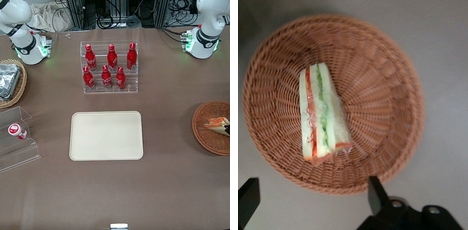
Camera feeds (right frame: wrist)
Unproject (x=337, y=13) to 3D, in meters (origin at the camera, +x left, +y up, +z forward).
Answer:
(0.025, 0.164, 0.299)

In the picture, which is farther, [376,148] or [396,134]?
[376,148]

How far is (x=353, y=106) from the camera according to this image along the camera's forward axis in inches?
12.91

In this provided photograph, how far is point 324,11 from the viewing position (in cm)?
30.0

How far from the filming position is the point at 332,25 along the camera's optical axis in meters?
0.27

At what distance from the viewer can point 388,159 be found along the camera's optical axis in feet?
1.05

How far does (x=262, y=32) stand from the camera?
32.1 cm

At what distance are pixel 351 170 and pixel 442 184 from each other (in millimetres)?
176

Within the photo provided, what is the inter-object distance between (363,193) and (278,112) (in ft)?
0.79

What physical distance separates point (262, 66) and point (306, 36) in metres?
0.09

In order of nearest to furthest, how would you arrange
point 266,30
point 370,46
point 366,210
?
point 370,46 < point 266,30 < point 366,210

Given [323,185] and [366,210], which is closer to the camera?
[323,185]

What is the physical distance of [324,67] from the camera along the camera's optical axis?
29.4 cm

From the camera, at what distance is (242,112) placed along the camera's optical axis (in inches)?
14.64

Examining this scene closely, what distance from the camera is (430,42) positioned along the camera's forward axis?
0.975 feet

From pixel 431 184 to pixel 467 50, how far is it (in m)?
0.24

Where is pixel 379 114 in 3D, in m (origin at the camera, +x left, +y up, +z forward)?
(-0.045, 0.000, 0.328)

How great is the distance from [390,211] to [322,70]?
0.24 meters

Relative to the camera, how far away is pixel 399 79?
11.46 inches

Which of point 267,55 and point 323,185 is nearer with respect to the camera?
point 267,55

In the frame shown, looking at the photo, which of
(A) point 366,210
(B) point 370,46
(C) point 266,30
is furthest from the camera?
(A) point 366,210

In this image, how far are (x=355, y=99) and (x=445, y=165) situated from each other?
205 millimetres

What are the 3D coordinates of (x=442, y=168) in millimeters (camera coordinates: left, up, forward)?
(-165, -99, 354)
